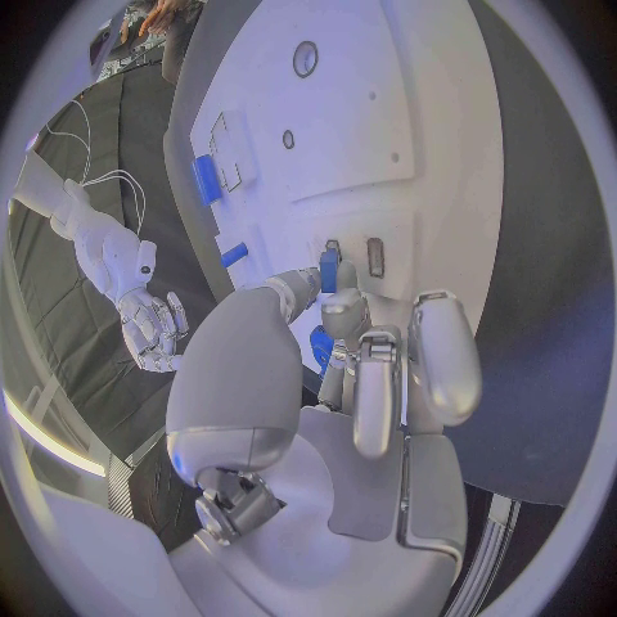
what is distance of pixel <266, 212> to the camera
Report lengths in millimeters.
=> Around 181 millimeters.
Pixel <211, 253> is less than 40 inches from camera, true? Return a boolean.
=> True
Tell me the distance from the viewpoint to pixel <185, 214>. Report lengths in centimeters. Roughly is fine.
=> Around 45 centimeters.
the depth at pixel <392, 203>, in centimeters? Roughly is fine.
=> Around 10 centimeters.
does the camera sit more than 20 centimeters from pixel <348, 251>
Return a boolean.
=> False
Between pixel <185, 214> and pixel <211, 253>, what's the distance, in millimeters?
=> Around 184 millimeters.
